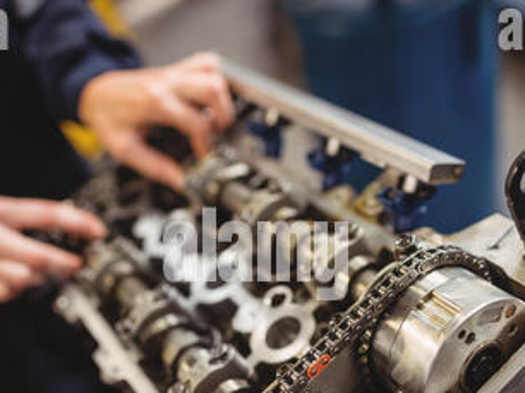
How far is the machined metal part seen at (347, 127) from where the picture was taken?
A. 85.0 centimetres
B. 160.3 centimetres
-> A
Give your best guess for how wide the machined metal part seen at (347, 127) is.
A. 2.8 centimetres
B. 4.2 centimetres
-> A
Determine whether the silver metal cylinder is narrower than 20 centimetres.
A. Yes
B. No
-> A
How far is the timing chain seen at (323, 356) from the machined metal part seen at (347, 127)?
A. 52.7 centimetres
B. 104.2 centimetres
C. 26.6 centimetres
D. 206.1 centimetres
-> C
Quick one: depth of the timing chain?
A. 17.2 centimetres
B. 42.3 centimetres
C. 27.0 centimetres
D. 66.4 centimetres
-> D
